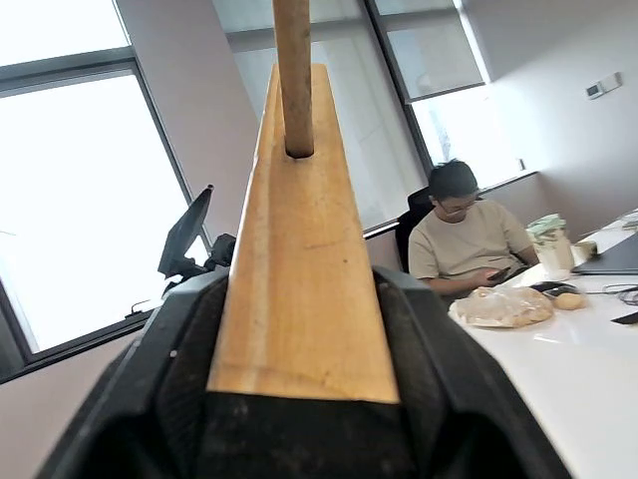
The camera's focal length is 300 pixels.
The dowel at column 293, row 79 from the point at column 477, row 210, distance, in cm?
Answer:
144.0
The leg at column 299, row 240 from the point at column 617, row 23, distance, in cm?
Answer:
242.6
The point at column 273, row 269 from the point at column 278, row 350, distance, in cm?
Answer:
2.2
